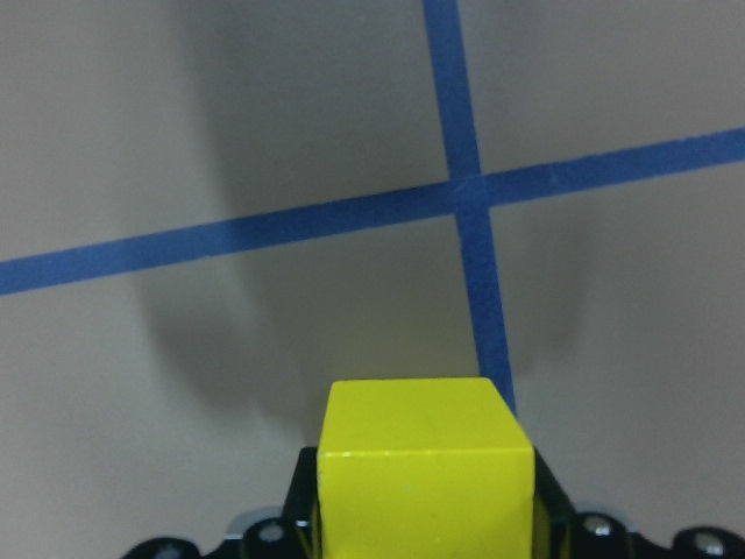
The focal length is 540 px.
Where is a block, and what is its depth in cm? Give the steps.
Location: (425, 459)
Edge pixels: (318, 468), (533, 468)
Size in the image = 533 − 318 = 215 px
Physical size ≈ 5.0 cm
Distance from the camera = focal length × physical size ÷ size in the image = 540 × 5.0 ÷ 215 = 12.6 cm
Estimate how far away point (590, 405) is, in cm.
17.5
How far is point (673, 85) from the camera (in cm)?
16.0
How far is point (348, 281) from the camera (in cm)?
16.6
